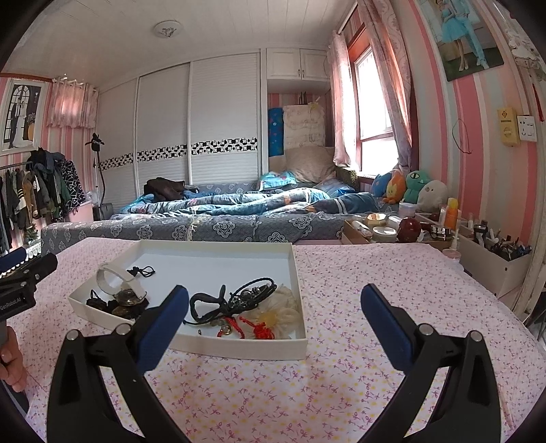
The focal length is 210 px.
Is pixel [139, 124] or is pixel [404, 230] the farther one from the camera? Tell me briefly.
Pixel [139, 124] sits farther back.
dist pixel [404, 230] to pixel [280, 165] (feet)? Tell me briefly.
About 7.7 feet, straight-line.
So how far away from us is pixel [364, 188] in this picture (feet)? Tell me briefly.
Estimated at 5.9 feet.
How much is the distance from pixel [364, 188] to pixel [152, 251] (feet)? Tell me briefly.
Straight line: 6.0 feet.
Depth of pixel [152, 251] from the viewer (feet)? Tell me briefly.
That's 1.3 feet.
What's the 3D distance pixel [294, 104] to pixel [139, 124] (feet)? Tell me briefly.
Estimated: 7.7 feet.
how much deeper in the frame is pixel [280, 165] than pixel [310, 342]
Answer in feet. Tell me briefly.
Pixel [280, 165] is farther by 8.1 feet.
